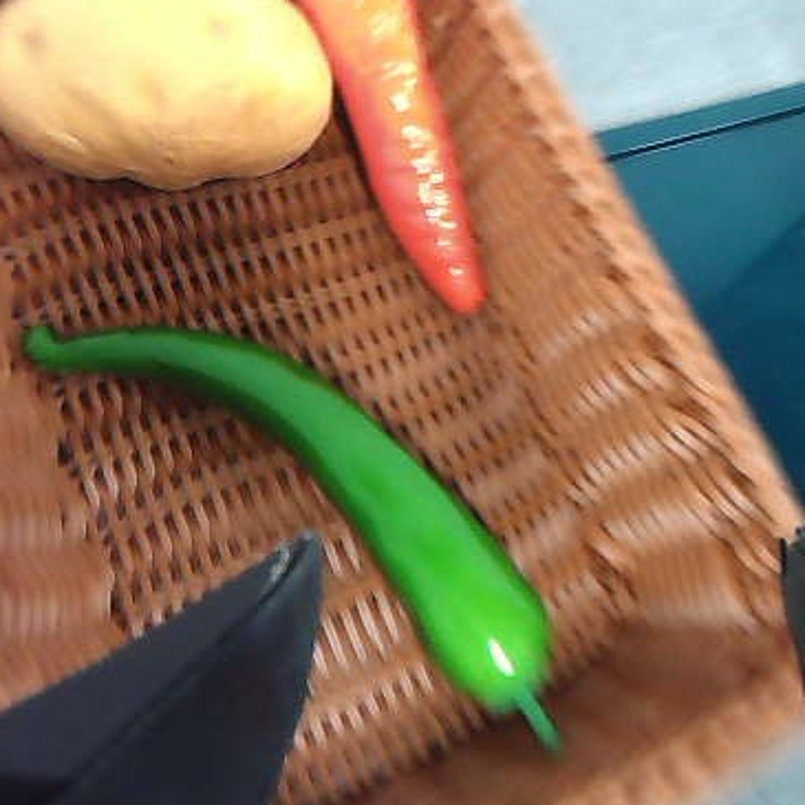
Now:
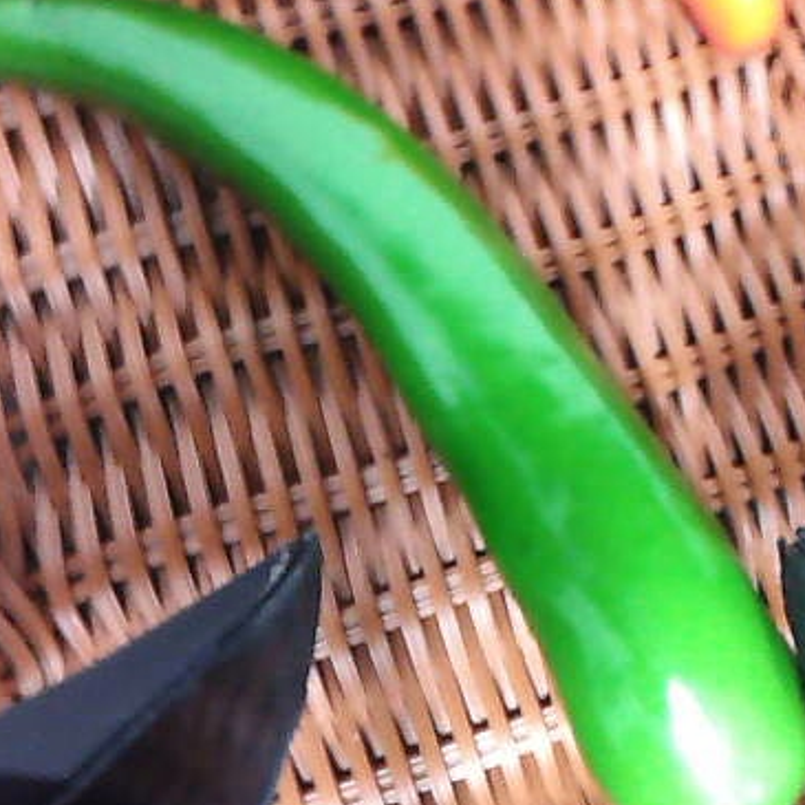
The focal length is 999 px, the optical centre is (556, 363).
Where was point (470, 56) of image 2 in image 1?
[331, 327]
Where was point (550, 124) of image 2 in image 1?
[375, 355]
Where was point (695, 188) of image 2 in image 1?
[453, 379]
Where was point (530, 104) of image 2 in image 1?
[364, 346]
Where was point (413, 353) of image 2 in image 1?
[318, 454]
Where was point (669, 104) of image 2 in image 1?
[433, 340]
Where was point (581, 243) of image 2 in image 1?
[397, 411]
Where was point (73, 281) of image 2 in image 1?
[133, 456]
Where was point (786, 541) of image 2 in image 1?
[523, 552]
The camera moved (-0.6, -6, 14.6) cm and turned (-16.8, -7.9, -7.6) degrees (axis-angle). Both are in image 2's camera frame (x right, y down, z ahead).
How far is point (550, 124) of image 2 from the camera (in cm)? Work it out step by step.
Same point in image 1: (375, 355)
Lens distortion: small
Corrected for the turn = (375, 355) rotated by (16.8, 7.9, 7.6) degrees = (533, 40)
Shift in y = 40 − 124 = -84 px
Pixels from centre = 40 − 363 = -323 px
Depth = (focal length × move down − pixels from centre × move ahead) / shift = (999 × (-6) − (-323) × 14.6) / (-84) = (-5994 − (-4715.8)) / (-84) = -1278.2 / (-84) = 15.2 cm
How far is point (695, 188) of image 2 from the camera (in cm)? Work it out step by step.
Same point in image 1: (453, 379)
Lens distortion: small
Corrected for the turn = (453, 379) rotated by (16.8, 7.9, 7.6) degrees = (609, 75)
Shift in y = 75 − 188 = -113 px
Pixels from centre = 75 − 363 = -288 px
Depth = (focal length × move down − pixels from centre × move ahead) / shift = (999 × (-6) − (-288) × 14.6) / (-113) = (-5994 − (-4204.8)) / (-113) = -1789.2 / (-113) = 15.8 cm
